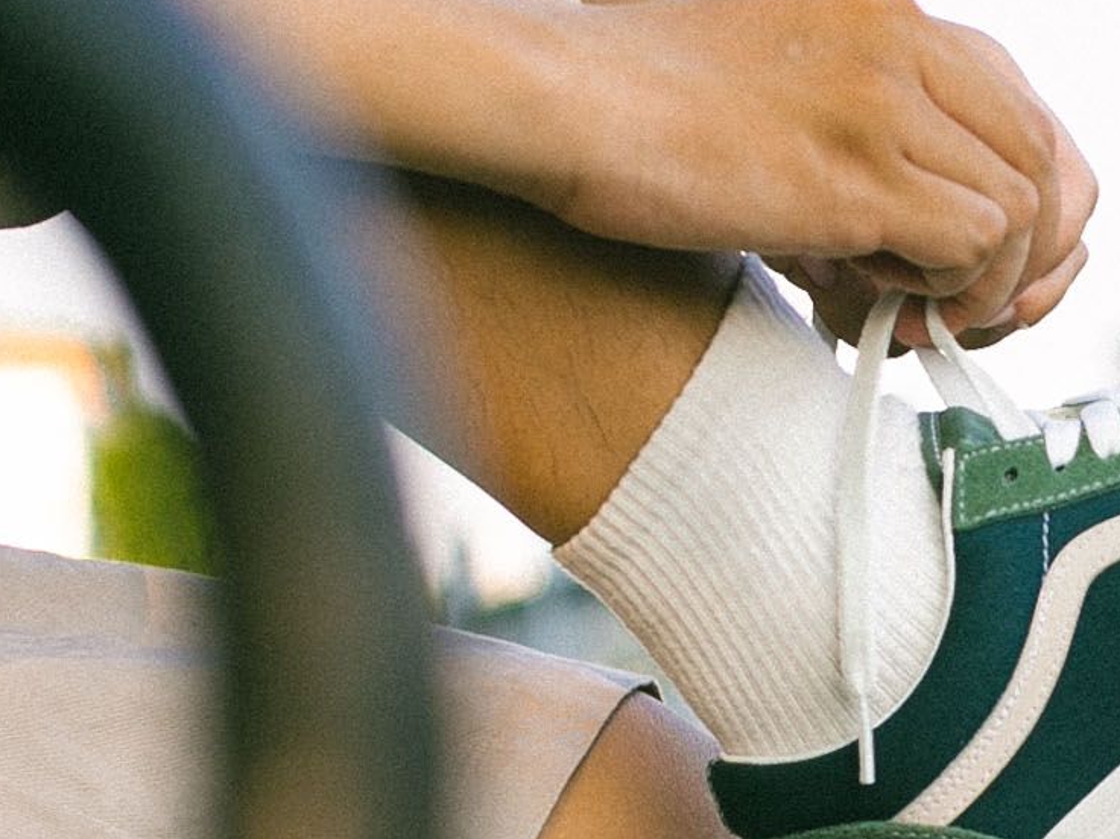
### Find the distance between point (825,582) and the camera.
about 4.5ft

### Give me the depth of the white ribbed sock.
about 4.5ft

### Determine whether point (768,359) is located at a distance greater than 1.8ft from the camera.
yes

